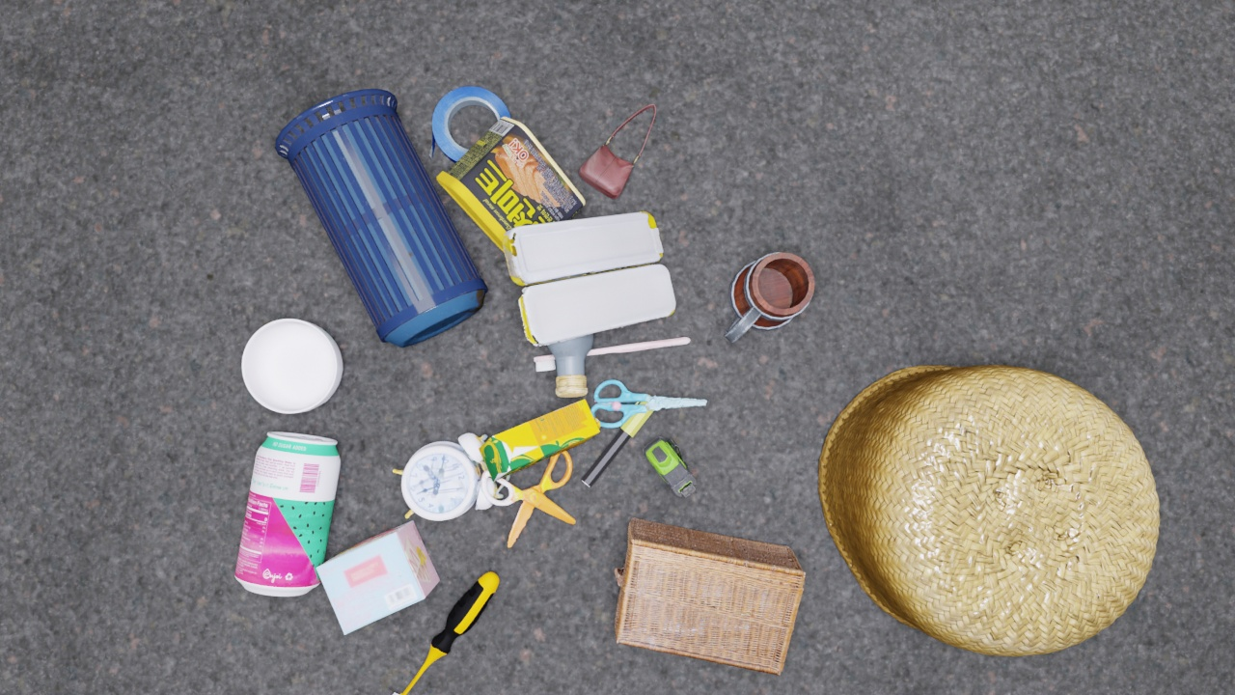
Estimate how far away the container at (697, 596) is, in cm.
95.5
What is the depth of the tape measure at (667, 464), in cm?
98.6
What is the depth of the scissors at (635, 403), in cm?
99.8
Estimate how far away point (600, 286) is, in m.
0.948
